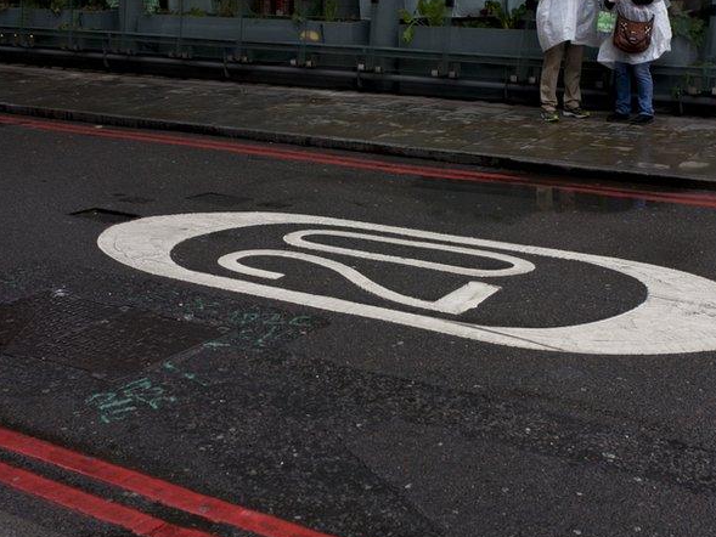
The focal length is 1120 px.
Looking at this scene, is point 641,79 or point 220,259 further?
point 641,79

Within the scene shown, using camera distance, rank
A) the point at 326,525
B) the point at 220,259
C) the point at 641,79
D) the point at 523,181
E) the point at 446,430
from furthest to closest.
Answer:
the point at 641,79
the point at 523,181
the point at 220,259
the point at 446,430
the point at 326,525

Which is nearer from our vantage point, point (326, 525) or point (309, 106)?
point (326, 525)

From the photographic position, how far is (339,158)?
1118 centimetres

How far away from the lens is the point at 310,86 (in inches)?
618

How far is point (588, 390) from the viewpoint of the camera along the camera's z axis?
5029mm

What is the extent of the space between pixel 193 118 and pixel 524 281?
7327 mm

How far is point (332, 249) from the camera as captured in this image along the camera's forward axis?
24.3 ft

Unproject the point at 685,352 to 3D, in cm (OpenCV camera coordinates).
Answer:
(161, 41, 549)

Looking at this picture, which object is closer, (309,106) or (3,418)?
(3,418)

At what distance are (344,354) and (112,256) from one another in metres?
2.35

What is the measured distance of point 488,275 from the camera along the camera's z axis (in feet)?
22.3

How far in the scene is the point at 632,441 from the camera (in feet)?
14.9

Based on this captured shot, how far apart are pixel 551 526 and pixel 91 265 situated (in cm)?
401

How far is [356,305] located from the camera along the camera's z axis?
620 centimetres

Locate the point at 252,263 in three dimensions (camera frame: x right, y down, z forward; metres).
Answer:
(-0.66, -0.03, 7.03)

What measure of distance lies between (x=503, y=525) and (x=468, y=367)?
1.47 m

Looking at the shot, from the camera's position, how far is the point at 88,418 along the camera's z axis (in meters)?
4.77

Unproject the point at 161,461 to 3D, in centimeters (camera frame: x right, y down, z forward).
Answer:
(-77, 75, 440)

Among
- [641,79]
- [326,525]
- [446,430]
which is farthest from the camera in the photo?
[641,79]

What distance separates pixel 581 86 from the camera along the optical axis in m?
13.6

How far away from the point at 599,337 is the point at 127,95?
10.7 metres

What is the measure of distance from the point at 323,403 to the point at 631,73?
882 centimetres
